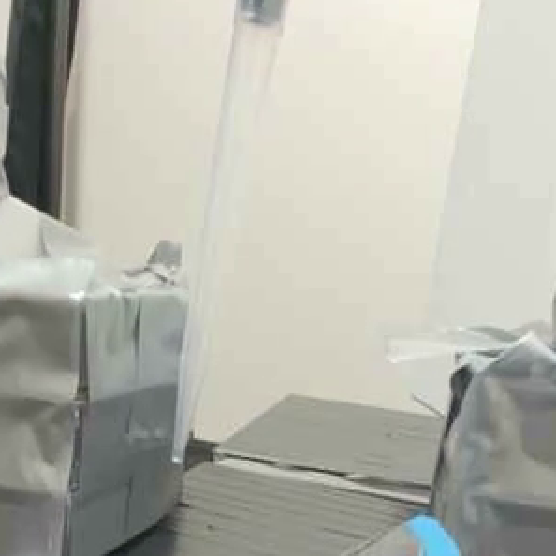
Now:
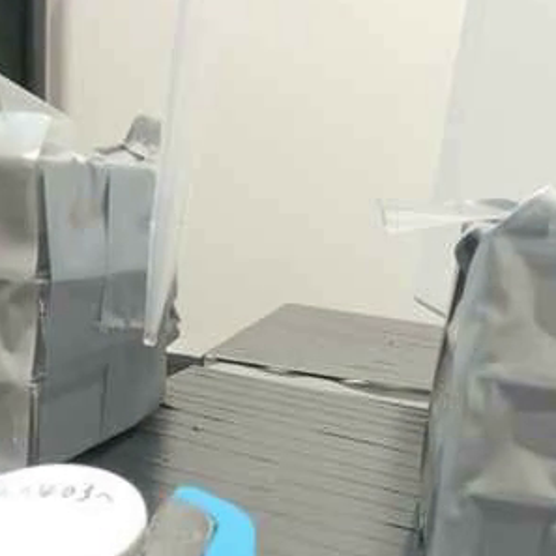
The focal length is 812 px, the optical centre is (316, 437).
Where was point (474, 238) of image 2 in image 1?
[467, 371]
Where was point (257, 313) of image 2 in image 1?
[259, 397]
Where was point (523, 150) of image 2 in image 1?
[509, 275]
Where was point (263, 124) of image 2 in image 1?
[266, 221]
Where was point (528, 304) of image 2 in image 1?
[515, 433]
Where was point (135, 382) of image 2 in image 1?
[157, 486]
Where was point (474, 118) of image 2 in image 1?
[465, 242]
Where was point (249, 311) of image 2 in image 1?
[252, 395]
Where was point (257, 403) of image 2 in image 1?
[266, 500]
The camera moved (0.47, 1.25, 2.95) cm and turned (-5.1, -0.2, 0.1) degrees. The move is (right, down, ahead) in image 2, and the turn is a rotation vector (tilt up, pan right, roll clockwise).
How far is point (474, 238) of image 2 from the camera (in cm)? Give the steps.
Match in image 1: (467, 371)
Lens distortion: small
Corrected for the turn = (467, 371) rotated by (5.1, 0.2, -0.1) degrees = (471, 297)
Shift in y = 297 − 238 = 59 px
Pixels from centre = 297 − 437 = -140 px
Depth = (focal length × move down − pixels from centre × move ahead) ÷ shift = (812 × 1.25 − (-140) × 2.95) ÷ 59 = (1015 − (-413)) ÷ 59 = 1428 ÷ 59 = 24.2 cm
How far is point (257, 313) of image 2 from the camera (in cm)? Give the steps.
Match in image 1: (259, 397)
Lens distortion: small
Corrected for the turn = (259, 397) rotated by (5.1, 0.2, -0.1) degrees = (261, 324)
Shift in y = 324 − 313 = 11 px
Pixels from centre = 324 − 437 = -113 px
Depth = (focal length × move down − pixels from centre × move ahead) ÷ shift = (812 × 1.25 − (-113) × 2.95) ÷ 11 = (1015 − (-333.35)) ÷ 11 = 1348.35 ÷ 11 = 122.6 cm
